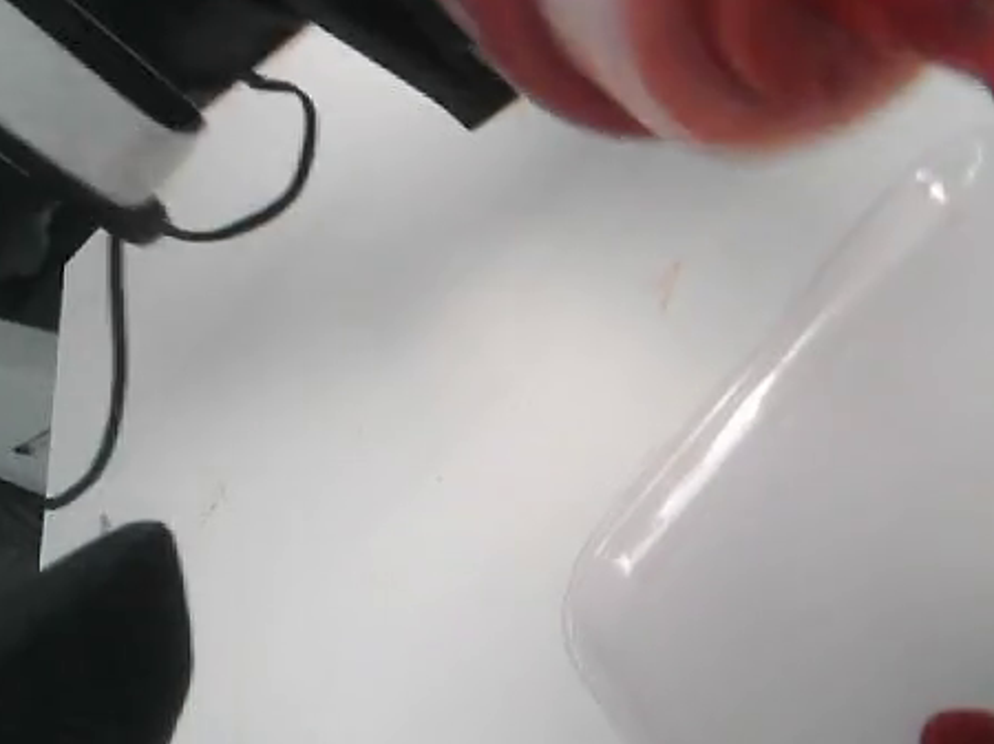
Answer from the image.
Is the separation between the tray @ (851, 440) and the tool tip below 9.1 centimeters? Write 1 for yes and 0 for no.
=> 0
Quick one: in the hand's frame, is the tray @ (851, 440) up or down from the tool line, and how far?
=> down by 5.2 centimeters
